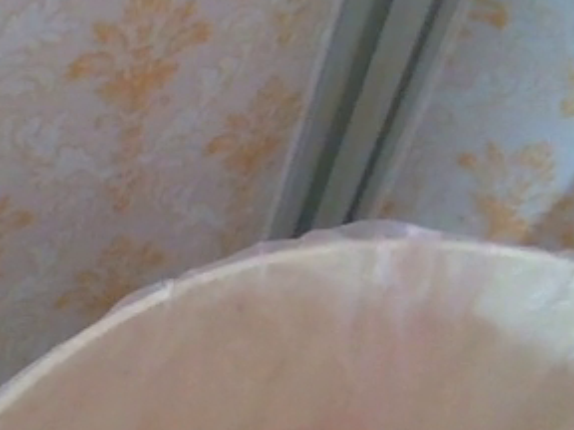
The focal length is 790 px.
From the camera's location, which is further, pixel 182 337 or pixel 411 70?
pixel 411 70

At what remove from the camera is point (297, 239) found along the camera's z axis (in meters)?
0.410

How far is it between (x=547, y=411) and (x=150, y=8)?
0.169m

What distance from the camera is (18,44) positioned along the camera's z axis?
0.228 meters

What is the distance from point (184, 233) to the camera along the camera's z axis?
0.364 metres

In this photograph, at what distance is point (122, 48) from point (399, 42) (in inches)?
4.74

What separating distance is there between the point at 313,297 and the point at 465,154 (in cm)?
18.4

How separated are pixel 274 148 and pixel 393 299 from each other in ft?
0.572

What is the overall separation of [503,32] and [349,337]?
0.171 m

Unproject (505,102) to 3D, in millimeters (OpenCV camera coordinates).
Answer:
(86, -45, 335)

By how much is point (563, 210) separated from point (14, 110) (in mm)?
218

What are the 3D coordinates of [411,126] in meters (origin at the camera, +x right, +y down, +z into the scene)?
(0.055, -0.040, 0.369)

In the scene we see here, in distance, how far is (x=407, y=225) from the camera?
0.394 meters

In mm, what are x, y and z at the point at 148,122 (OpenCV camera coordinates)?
(-53, -35, 294)

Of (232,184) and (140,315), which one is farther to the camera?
(232,184)

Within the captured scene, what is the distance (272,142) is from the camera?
1.190 ft

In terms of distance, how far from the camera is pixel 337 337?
0.204m

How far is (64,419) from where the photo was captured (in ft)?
0.513

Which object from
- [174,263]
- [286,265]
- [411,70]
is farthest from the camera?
[174,263]

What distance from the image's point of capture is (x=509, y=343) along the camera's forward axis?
215mm

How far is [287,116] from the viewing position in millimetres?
358

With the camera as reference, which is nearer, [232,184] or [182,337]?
[182,337]

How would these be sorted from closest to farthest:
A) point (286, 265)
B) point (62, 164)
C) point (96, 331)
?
point (96, 331) < point (286, 265) < point (62, 164)
